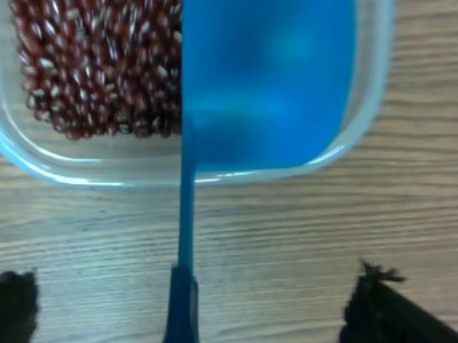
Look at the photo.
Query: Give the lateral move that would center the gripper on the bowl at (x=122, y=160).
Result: 3.3 cm left
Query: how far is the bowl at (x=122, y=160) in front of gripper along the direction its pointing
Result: About 9.4 cm
